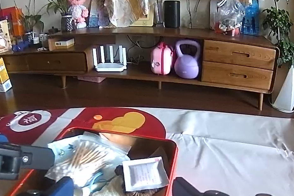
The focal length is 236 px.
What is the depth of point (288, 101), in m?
1.37
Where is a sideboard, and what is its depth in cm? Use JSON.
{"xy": [238, 62], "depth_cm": 134.9}
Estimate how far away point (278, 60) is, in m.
1.23
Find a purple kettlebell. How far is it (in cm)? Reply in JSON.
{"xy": [187, 59], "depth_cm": 148.2}
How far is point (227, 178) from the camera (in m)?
0.34
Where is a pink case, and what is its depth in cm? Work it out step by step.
Pixel: (161, 59)
Edges: (150, 57), (172, 59)
Size in pixels = sqrt((172 - 150)^2 + (59 - 57)^2) = 22 px
True size: about 15.2 cm
Depth = focal length * true size / size in pixels = 236 * 15.2 / 22 = 163.1 cm
